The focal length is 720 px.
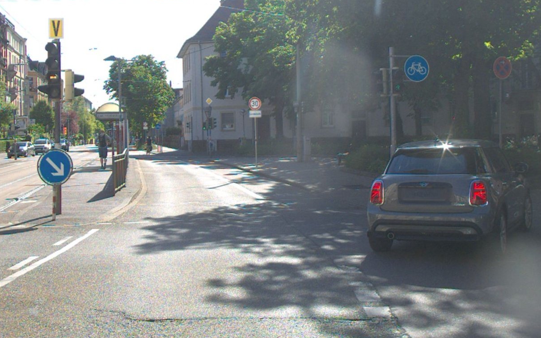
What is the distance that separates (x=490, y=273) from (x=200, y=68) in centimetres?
6264

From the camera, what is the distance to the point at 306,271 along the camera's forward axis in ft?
27.6

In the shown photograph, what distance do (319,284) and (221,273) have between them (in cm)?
114

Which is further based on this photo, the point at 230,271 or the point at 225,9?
the point at 225,9

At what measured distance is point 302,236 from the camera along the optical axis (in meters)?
11.2

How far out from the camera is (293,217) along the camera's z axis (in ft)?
45.7

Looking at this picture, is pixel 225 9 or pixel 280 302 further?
pixel 225 9

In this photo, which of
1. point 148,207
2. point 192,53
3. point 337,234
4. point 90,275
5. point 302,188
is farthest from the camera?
point 192,53

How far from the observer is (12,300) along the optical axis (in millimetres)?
6691

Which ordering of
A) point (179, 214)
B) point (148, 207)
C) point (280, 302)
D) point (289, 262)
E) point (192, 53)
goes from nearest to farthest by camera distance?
point (280, 302)
point (289, 262)
point (179, 214)
point (148, 207)
point (192, 53)

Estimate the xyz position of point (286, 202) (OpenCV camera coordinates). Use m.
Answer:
(0.37, 0.77, 17.47)

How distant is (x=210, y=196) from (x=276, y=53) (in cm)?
3411

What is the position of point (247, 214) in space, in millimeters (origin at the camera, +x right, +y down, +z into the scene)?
(-458, 865, 14595)

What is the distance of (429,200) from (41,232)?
6.25 metres

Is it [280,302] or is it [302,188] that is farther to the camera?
[302,188]

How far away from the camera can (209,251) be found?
381 inches

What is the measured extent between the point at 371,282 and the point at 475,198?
1831 mm

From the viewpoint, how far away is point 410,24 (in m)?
21.7

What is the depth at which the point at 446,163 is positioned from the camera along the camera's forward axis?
9.03 meters

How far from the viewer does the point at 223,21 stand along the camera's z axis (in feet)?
211

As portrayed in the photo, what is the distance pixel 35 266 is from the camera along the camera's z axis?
856 centimetres

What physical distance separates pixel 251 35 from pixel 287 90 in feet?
40.9

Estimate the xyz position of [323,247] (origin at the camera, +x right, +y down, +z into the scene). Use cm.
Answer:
(72, 103, 1011)
